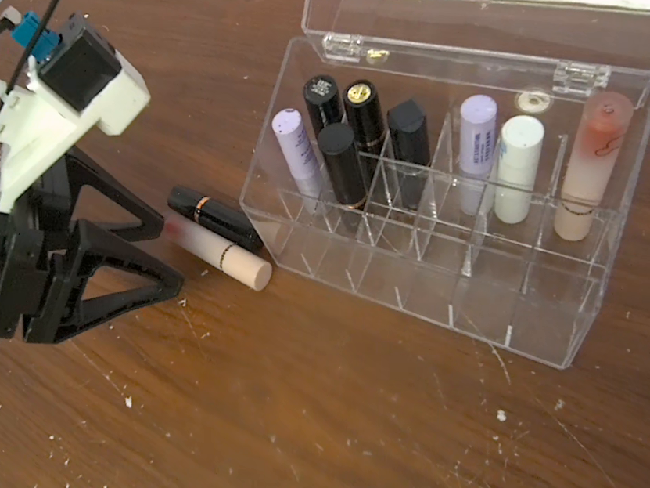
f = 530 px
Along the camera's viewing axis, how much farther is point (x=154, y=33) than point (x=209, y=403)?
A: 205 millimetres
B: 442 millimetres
A
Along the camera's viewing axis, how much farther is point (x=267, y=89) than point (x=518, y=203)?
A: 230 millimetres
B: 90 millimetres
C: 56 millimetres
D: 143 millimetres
D
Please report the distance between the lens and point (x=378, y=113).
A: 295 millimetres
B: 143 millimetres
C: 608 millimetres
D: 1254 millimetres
A
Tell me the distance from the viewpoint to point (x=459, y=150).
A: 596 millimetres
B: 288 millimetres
B
